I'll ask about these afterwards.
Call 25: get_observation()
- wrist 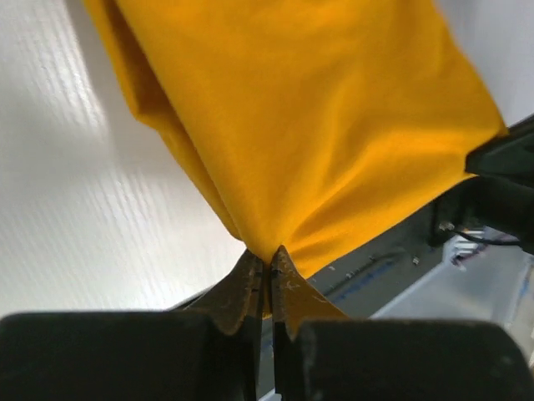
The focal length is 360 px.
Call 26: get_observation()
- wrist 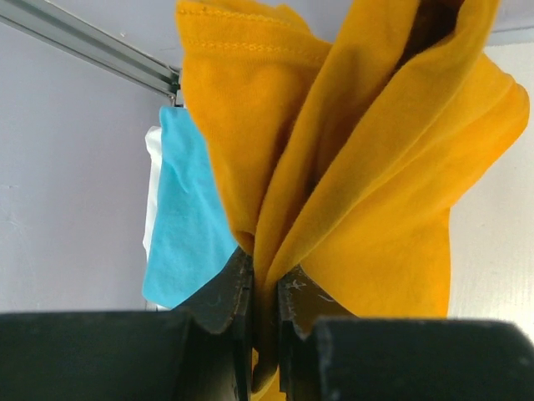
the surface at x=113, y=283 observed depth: 48.6 cm
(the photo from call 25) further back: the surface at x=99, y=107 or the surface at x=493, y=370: The surface at x=99, y=107
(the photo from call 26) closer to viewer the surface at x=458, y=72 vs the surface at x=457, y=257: The surface at x=458, y=72
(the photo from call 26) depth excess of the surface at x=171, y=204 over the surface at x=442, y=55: 24.7 cm
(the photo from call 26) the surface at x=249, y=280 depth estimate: 10.0 cm
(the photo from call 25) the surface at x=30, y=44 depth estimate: 15.2 cm
